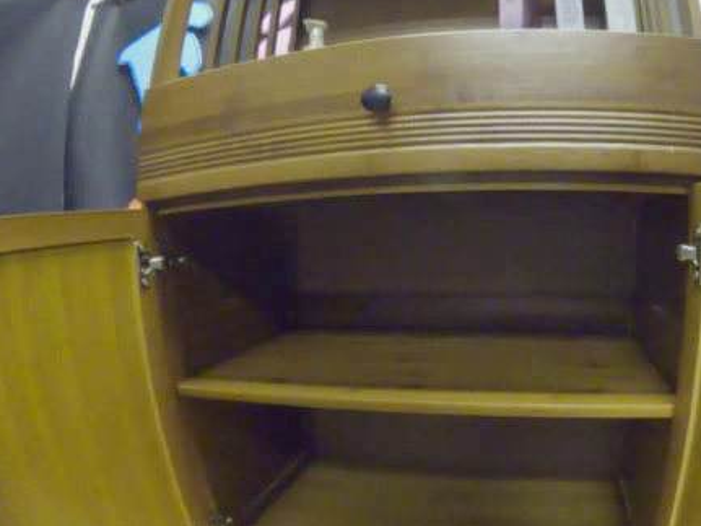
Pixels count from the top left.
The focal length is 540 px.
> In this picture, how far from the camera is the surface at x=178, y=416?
The camera is 561 mm from the surface at x=178, y=416.
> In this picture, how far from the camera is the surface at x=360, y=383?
The camera is 526 mm from the surface at x=360, y=383.
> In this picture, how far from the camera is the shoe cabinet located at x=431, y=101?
The camera is 427 mm from the shoe cabinet located at x=431, y=101.
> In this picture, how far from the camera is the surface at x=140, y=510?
The camera is 482 mm from the surface at x=140, y=510.
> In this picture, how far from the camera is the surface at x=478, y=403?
The camera is 441 mm from the surface at x=478, y=403.
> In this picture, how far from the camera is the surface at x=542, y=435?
The camera is 724 mm from the surface at x=542, y=435.
